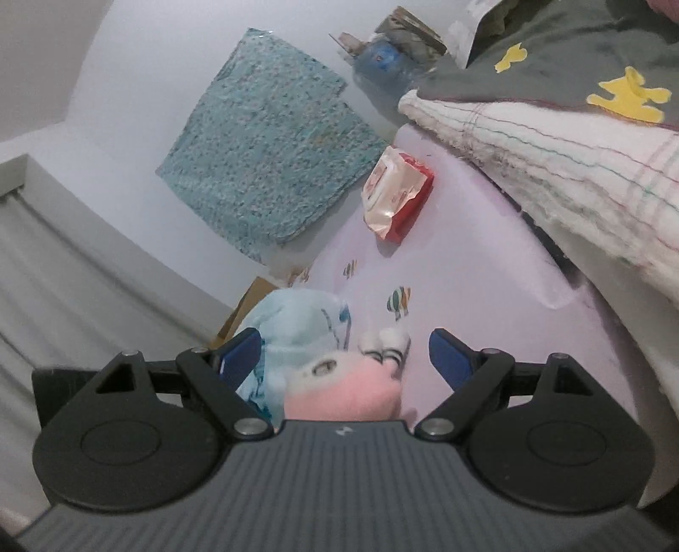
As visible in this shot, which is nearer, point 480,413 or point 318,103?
point 480,413

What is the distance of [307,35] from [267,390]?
1984 millimetres

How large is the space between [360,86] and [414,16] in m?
0.664

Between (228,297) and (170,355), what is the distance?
0.630 metres

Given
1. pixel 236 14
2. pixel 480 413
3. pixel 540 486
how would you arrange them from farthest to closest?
pixel 236 14 > pixel 480 413 > pixel 540 486

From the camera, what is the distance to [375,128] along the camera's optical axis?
161.0 cm

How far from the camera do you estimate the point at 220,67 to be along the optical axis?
1540 mm

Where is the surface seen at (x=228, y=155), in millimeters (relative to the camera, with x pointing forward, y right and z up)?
(1771, -737, 758)

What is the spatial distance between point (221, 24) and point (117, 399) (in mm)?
2248

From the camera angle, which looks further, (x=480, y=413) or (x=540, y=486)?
(x=480, y=413)

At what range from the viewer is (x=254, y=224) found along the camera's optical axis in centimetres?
194.9

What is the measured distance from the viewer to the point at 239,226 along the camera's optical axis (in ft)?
6.381

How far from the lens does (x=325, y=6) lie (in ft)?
4.674

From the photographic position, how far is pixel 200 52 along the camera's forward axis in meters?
1.478

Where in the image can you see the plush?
(344, 395)

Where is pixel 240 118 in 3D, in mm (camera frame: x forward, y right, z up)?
(1691, -647, 969)

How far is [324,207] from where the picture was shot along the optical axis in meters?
1.941

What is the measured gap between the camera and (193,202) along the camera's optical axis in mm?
1862
